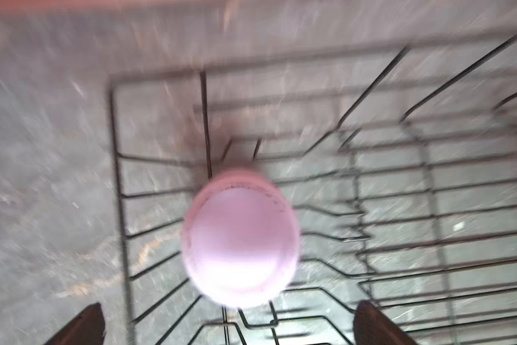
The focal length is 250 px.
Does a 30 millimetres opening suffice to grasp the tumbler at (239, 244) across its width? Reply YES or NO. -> NO.
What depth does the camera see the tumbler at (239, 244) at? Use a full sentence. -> In camera coordinates, the tumbler at (239, 244) has a depth of 12.8 centimetres.
